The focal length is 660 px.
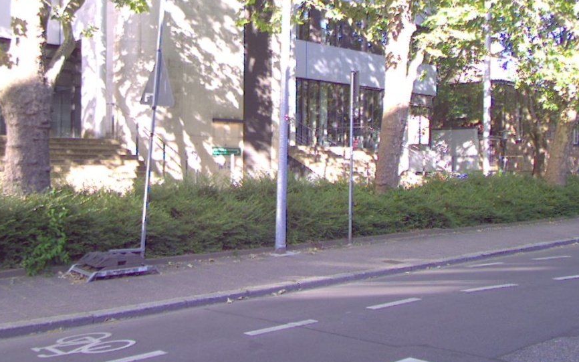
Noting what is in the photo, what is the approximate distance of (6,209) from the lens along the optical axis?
8.17 metres

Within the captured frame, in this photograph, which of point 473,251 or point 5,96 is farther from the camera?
point 473,251

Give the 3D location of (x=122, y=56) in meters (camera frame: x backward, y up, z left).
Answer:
(-19.55, 3.63, 5.07)

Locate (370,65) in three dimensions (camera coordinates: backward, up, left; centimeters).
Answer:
(-3483, 570, -410)

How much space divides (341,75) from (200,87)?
45.3 ft

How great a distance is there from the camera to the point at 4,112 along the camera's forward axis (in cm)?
899

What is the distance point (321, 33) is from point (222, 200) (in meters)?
22.8

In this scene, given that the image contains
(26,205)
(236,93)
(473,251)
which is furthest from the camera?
(236,93)

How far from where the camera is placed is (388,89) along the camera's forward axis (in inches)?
595

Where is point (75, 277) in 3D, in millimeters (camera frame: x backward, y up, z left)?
(-8313, -1192, 2752)

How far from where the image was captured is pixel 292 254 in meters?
11.1

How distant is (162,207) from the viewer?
1109cm

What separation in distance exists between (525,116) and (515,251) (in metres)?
32.8

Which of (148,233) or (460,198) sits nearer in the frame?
(148,233)

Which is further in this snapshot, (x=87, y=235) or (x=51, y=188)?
(x=51, y=188)

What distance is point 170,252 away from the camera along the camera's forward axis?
1010 cm

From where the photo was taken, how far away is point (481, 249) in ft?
42.7

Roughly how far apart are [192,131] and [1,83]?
1148 cm

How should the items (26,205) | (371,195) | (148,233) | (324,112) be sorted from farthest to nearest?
(324,112) > (371,195) > (148,233) > (26,205)

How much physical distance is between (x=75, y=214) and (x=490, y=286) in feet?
18.6

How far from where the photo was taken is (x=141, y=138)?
19.5 meters

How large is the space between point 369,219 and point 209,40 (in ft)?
31.5

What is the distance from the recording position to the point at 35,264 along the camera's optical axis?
834 cm
